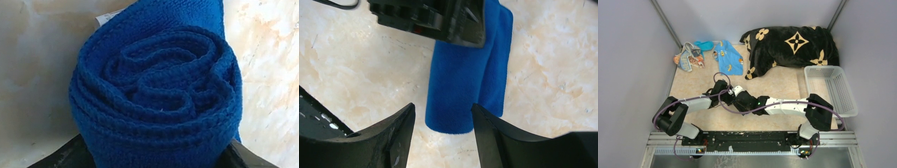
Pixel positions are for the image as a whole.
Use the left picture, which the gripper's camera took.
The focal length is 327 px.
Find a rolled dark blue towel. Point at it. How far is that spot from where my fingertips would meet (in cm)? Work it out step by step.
Where the fingertips would meet: at (150, 135), depth ≈ 14.9 cm
Rolled dark blue towel: at (158, 86), depth ≈ 11.7 cm
Ahead = object depth - fingertip depth = 11.7 - 14.9 = -3.2 cm
Right of the fingertips ≈ 0.3 cm
Down from the fingertips ≈ -2.2 cm
Distance = sqrt(ahead^2 + right^2 + down^2) = sqrt((-3.2)^2 + 0.3^2 + (-2.2)^2) = 3.9 cm
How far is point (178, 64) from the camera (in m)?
0.124
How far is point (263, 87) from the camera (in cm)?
26.0
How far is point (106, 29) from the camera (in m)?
0.124
